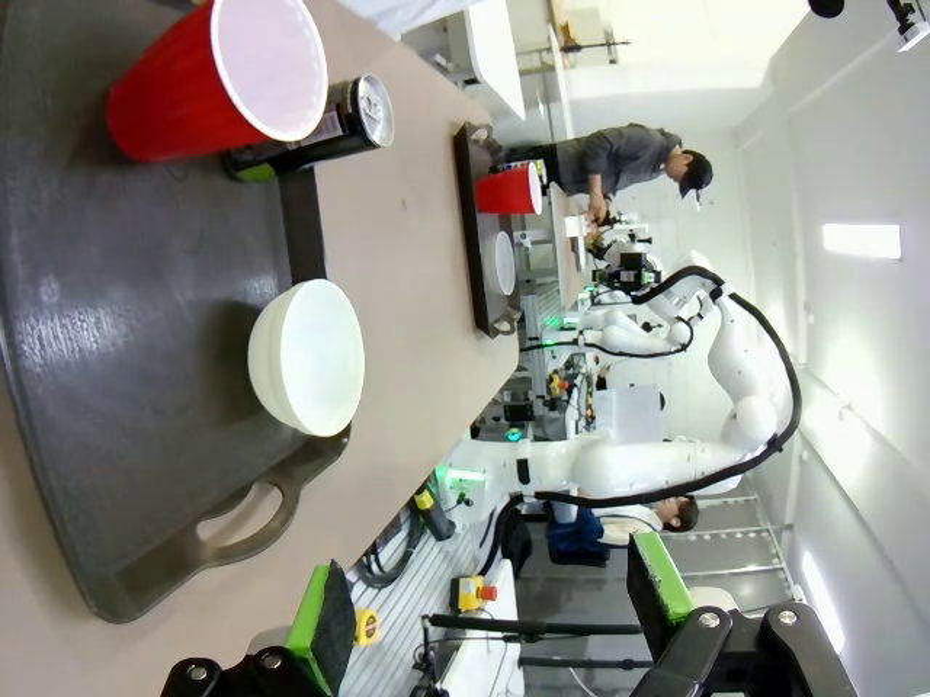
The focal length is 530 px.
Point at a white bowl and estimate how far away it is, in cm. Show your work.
Location: (308, 359)
Edges: (305, 282), (305, 433)
Apparent size = 433 - 282 = 151 px
Physical size ≈ 10.3 cm
Distance from the camera = focal length * physical size / apparent size = 530 * 10.3 / 151 = 36.2 cm
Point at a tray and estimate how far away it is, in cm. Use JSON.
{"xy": [118, 378], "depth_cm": 26.3}
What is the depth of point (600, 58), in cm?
361.5
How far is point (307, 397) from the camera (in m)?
0.364
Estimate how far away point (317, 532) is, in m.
0.456
